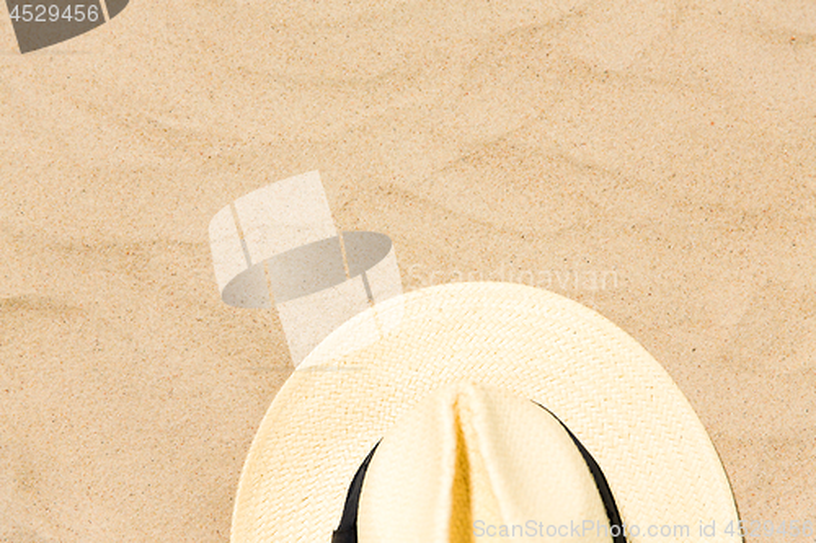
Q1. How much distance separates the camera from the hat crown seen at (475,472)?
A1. About 44.5 centimeters.

